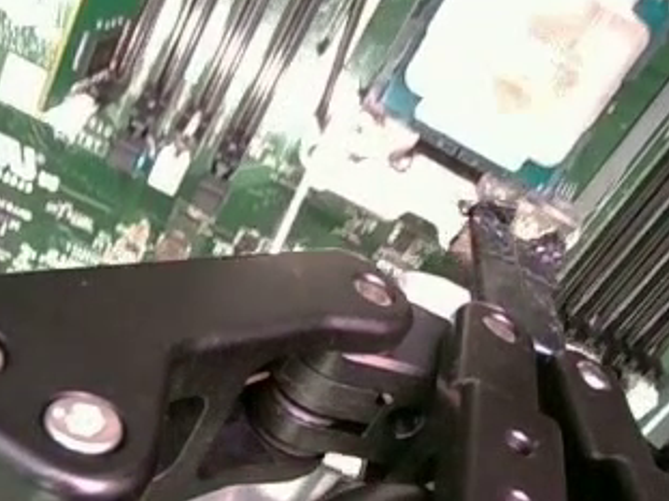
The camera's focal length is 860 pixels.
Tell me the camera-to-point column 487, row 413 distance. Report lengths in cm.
Approximately 9.4cm.
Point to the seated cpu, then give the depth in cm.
column 532, row 29, 18.6cm
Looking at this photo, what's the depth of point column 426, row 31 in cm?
Looks like 18.8cm.
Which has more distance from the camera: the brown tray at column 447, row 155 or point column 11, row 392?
I'd need a view that shows the brown tray, and this one doesn't.
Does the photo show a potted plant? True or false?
False
